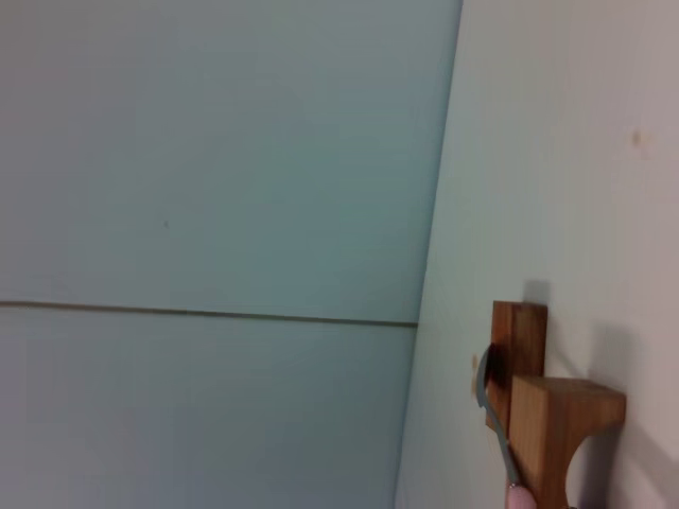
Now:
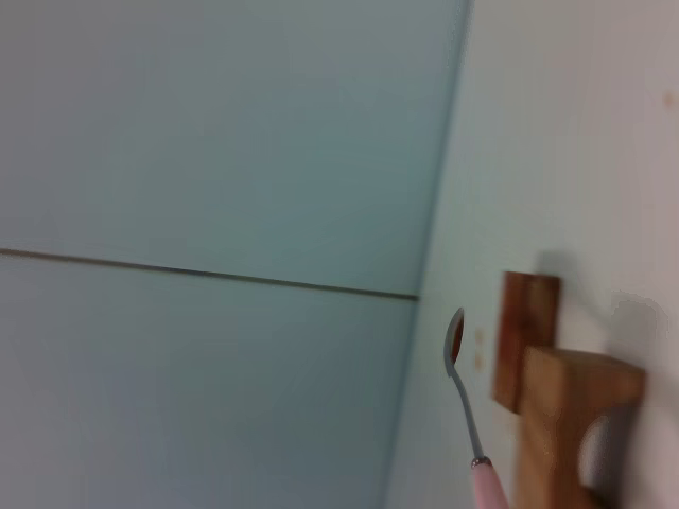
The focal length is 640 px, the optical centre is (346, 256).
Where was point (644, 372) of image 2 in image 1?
[625, 396]
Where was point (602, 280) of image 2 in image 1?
[582, 308]
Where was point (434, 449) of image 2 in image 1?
[439, 475]
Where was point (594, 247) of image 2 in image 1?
[574, 276]
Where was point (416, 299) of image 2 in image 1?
[415, 326]
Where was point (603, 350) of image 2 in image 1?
[587, 376]
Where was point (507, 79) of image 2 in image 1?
[489, 113]
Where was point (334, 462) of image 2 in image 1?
[343, 492]
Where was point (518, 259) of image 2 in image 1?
[507, 287]
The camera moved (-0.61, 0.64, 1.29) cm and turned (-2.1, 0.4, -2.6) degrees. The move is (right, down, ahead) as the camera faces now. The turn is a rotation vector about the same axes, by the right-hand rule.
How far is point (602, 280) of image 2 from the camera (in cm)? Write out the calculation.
Match in image 1: (582, 308)
Lens distortion: small
Corrected for the turn = (582, 308) rotated by (2.1, -0.4, 2.6) degrees = (574, 295)
Shift in x = 574 - 602 = -28 px
Pixels from centre = 574 - 346 = 228 px
Depth = (focal length * move right - pixels from centre * move ahead) / shift = (640 * (-0.61) - 228 * 1.29) / (-28) = (-390.4 - 294.12) / (-28) = -684.52 / (-28) = 24.4 cm
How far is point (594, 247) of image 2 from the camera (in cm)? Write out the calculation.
Match in image 1: (574, 276)
Lens distortion: small
Corrected for the turn = (574, 276) rotated by (2.1, -0.4, 2.6) degrees = (568, 263)
Shift in x = 568 - 594 = -26 px
Pixels from centre = 568 - 346 = 222 px
Depth = (focal length * move right - pixels from centre * move ahead) / shift = (640 * (-0.61) - 222 * 1.29) / (-26) = (-390.4 - 286.38) / (-26) = -676.78 / (-26) = 26.0 cm
